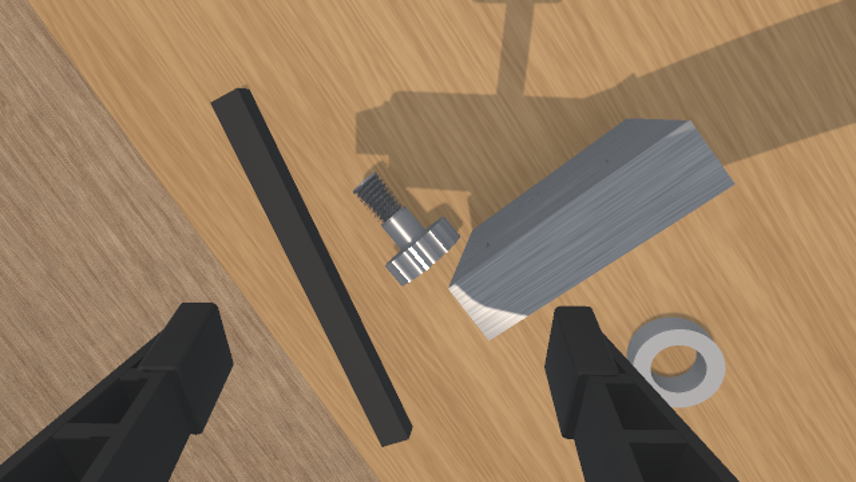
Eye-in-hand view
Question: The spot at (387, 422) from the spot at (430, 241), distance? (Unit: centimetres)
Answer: about 14.8 cm

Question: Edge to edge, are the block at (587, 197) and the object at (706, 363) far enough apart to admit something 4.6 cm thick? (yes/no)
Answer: yes

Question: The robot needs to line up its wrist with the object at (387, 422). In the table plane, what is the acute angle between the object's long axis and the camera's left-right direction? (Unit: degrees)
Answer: about 66 degrees

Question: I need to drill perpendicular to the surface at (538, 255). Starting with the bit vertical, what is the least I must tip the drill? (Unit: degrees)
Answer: about 0 degrees

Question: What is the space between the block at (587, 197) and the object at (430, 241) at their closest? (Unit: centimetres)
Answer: about 0.5 cm

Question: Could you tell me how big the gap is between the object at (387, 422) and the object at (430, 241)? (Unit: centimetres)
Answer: about 4.5 cm

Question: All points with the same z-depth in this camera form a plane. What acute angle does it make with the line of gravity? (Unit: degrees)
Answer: about 73 degrees

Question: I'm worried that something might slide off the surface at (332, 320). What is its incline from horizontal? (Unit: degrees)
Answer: about 0 degrees

